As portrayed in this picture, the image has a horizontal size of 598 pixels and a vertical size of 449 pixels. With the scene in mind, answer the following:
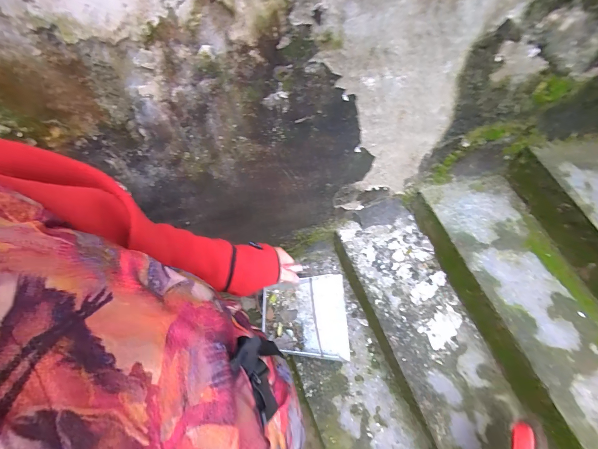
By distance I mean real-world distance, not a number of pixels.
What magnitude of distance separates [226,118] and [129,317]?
57.6 cm

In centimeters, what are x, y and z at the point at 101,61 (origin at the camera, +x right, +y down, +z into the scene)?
(-36.4, -30.1, 54.5)

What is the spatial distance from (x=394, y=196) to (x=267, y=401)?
87.8cm

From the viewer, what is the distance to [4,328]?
15.3 cm

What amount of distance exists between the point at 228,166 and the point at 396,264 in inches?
26.35

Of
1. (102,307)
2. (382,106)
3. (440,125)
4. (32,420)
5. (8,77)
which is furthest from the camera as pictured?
(440,125)

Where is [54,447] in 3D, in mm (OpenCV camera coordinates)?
(-112, 102, 135)

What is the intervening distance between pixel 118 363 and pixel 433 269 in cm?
105.2

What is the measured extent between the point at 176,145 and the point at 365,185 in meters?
0.575

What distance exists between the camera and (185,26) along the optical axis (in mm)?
531

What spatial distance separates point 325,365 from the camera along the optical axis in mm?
1064

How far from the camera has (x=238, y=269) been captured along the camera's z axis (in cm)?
50.0

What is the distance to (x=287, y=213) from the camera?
1008 mm

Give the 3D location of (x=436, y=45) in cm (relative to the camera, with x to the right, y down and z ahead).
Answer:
(31.0, -40.2, 66.7)

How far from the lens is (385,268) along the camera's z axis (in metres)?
1.057

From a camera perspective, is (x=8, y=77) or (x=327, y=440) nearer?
(x=8, y=77)

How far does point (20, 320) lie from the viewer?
0.161 metres

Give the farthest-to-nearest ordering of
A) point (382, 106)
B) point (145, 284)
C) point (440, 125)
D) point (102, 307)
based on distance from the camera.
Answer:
point (440, 125) → point (382, 106) → point (145, 284) → point (102, 307)

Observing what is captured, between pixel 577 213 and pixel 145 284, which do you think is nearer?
pixel 145 284

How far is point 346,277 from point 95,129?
927 mm

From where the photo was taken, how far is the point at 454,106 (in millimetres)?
791

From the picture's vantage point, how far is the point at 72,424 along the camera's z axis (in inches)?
5.75

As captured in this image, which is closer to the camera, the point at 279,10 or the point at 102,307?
the point at 102,307
